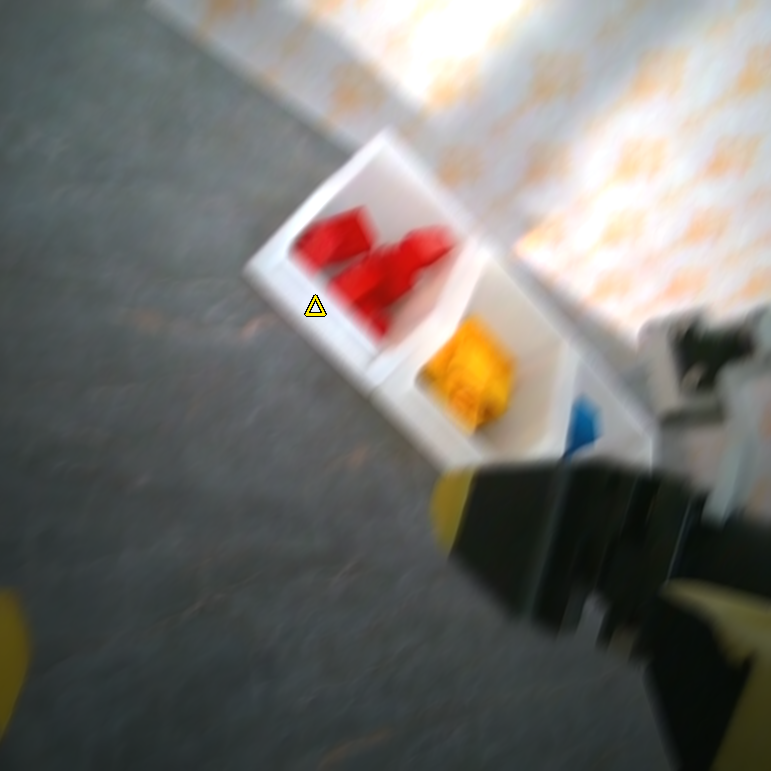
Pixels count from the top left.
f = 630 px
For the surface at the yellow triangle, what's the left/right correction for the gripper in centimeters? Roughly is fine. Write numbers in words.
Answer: Left: one centimetre
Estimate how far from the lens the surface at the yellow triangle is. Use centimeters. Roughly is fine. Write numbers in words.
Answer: Forty-two centimetres
